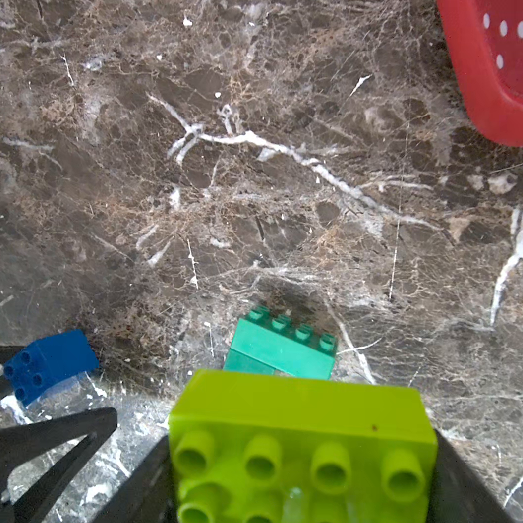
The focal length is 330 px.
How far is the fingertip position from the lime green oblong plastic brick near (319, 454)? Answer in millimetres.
approx. 21mm
